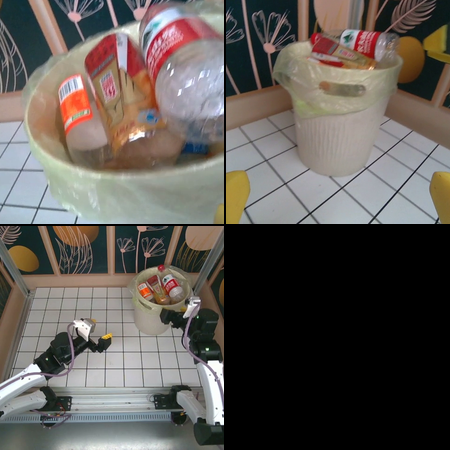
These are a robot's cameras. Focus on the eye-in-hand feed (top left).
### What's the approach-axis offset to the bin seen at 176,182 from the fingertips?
5.1 cm

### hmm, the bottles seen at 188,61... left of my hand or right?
right

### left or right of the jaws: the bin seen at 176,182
right

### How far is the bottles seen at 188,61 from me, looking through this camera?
15.1 cm

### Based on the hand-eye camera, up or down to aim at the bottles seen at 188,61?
up

